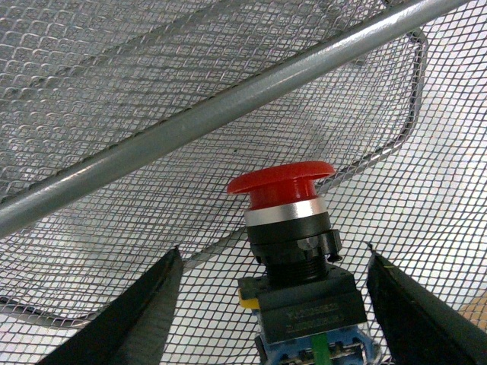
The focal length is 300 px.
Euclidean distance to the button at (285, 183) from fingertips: 2.3 centimetres
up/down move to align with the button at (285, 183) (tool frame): 2.0 centimetres up
